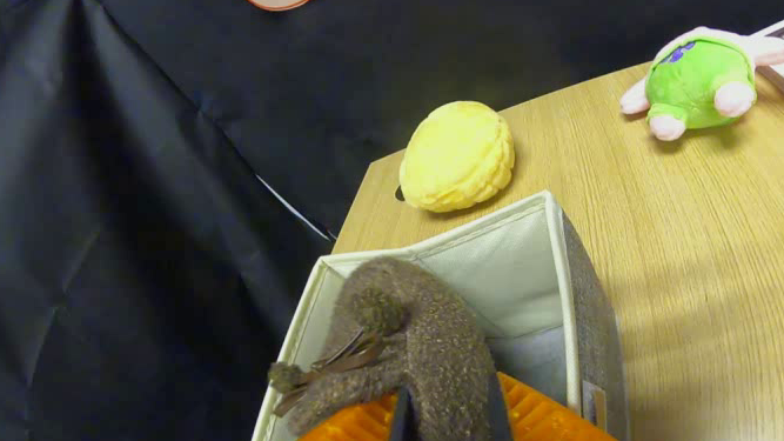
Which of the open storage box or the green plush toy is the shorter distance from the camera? open storage box
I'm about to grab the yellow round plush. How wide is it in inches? 5.5
